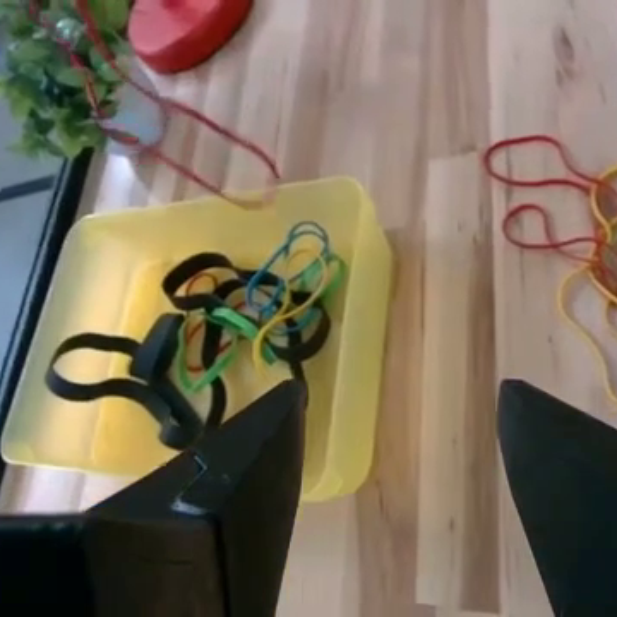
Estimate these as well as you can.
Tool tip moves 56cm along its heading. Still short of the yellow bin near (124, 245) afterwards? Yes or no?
No
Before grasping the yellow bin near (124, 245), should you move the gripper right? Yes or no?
No
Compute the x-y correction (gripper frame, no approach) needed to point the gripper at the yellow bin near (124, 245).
Left: 20.6cm, then down: 4.7cm
